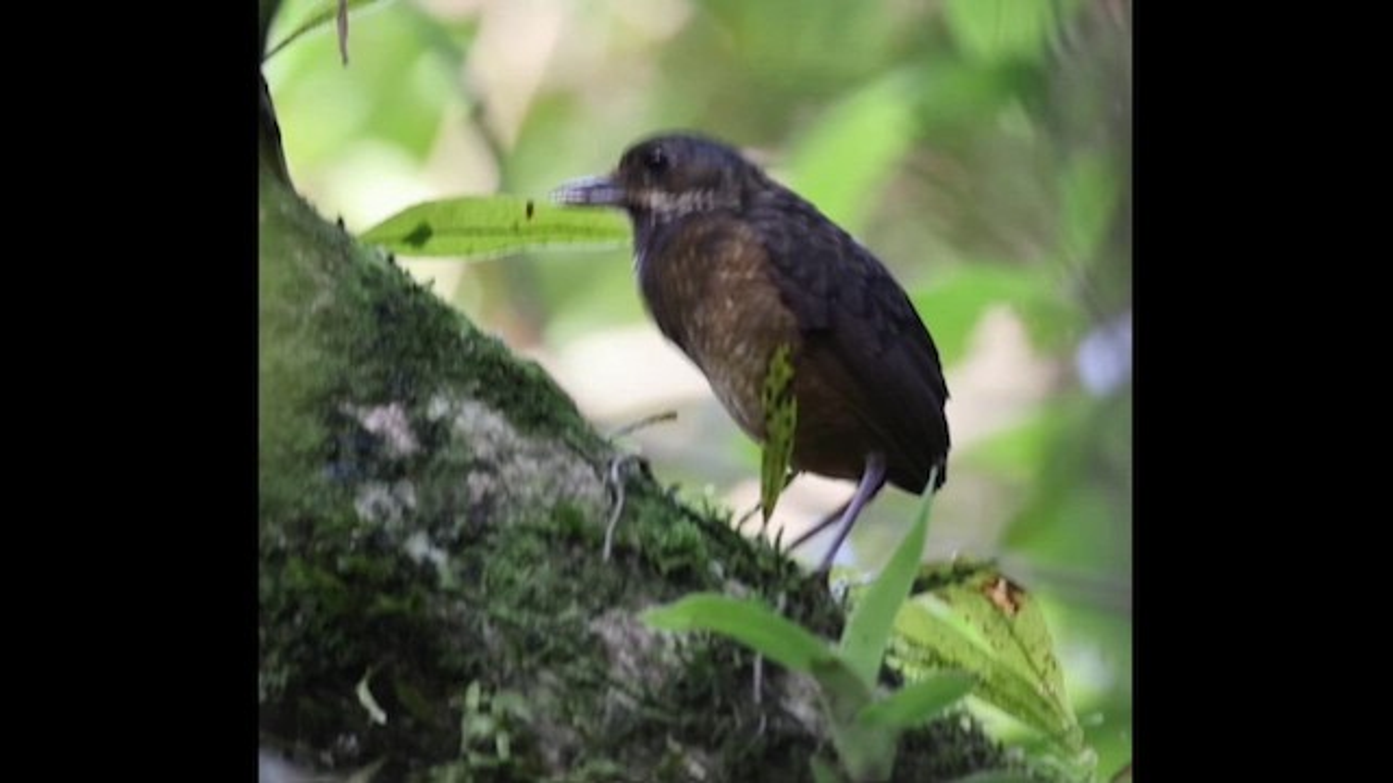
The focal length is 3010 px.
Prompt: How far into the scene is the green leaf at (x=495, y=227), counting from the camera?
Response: 1084 millimeters.

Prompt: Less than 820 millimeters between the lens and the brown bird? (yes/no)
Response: No.

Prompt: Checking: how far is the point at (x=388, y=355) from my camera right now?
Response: 1056 millimeters.

